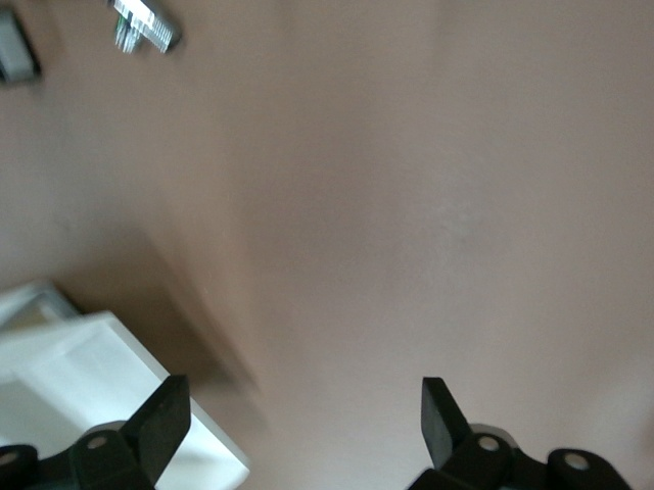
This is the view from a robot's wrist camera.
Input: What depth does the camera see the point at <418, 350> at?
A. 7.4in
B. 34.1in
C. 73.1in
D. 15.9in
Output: D
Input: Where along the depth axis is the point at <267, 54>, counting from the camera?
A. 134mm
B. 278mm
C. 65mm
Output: B
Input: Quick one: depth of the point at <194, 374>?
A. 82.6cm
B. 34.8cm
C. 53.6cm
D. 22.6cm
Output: C
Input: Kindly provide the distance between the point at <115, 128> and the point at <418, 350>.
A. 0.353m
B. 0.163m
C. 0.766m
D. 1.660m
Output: A
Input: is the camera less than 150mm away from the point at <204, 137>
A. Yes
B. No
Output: B
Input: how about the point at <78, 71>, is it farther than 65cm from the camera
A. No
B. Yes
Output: A
